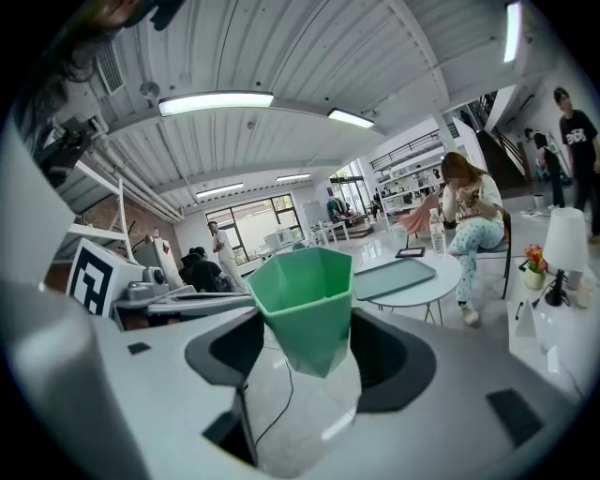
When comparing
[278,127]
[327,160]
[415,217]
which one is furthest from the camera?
[327,160]

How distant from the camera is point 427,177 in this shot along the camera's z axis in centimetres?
243.7

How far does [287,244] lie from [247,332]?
2.309 metres

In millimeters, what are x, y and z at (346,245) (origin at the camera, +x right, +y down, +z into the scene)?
(1257, 172, 4079)

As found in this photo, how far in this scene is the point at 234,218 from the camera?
176.65 inches

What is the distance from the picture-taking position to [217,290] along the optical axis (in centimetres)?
180.2

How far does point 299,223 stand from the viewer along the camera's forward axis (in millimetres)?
4940

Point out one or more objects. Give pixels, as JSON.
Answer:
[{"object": "green cup", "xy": [306, 305]}]

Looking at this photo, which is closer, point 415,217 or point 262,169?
point 415,217

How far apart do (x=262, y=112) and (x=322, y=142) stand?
6.218 feet

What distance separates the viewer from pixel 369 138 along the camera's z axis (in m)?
3.300

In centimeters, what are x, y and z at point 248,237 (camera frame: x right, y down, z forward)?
(-185.6, -5.7, 462.3)

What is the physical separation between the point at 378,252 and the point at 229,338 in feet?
9.997

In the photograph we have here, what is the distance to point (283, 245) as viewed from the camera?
7.664ft

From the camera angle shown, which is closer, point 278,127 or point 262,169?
point 278,127

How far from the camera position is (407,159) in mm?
2831

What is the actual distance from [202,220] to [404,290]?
16.943ft

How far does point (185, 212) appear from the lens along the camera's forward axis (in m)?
3.762
